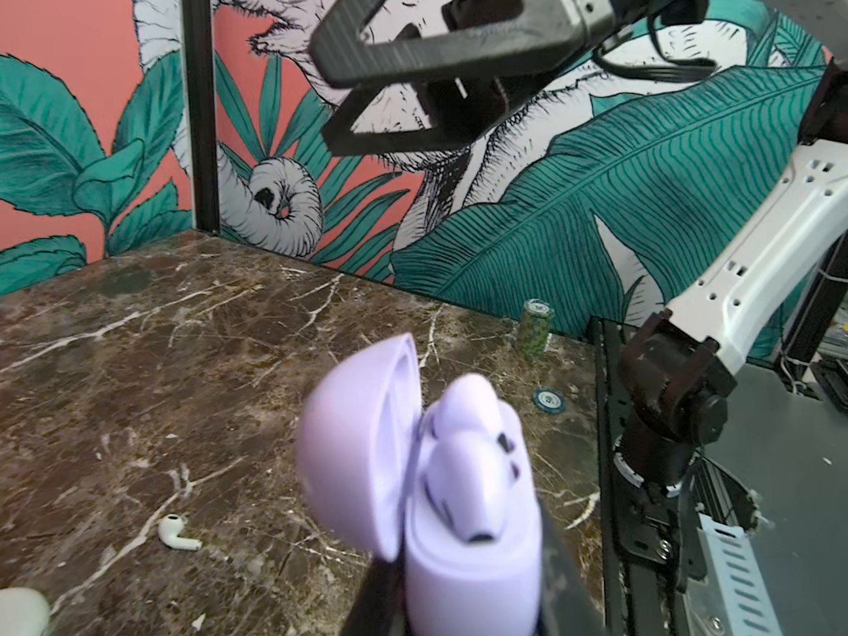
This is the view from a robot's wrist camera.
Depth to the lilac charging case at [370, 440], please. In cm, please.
6.7 cm
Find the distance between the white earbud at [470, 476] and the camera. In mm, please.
65 mm
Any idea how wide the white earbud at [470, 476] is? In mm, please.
14 mm
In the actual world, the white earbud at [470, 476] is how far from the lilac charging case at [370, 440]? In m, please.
0.016 m
